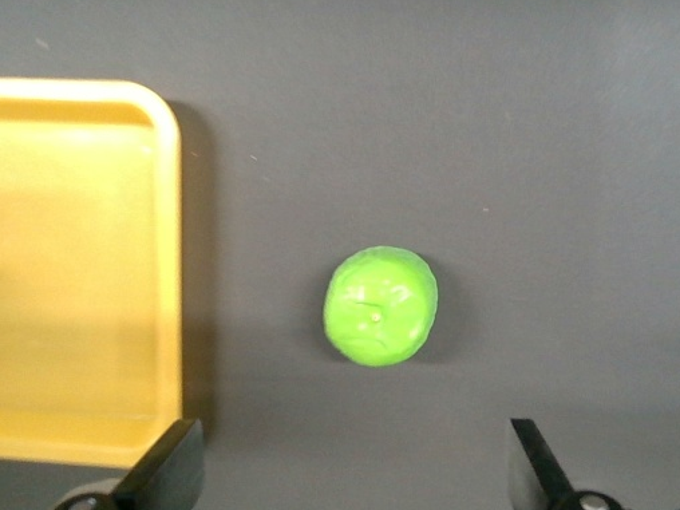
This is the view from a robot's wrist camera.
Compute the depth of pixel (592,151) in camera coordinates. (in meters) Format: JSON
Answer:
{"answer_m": 0.334}
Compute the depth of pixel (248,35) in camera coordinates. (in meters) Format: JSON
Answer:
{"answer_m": 0.360}
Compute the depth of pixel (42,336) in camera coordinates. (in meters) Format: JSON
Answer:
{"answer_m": 0.405}
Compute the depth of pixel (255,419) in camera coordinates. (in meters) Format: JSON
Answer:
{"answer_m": 0.390}
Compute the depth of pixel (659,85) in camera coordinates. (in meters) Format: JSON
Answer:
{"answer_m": 0.323}
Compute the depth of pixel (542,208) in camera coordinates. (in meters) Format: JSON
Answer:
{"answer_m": 0.343}
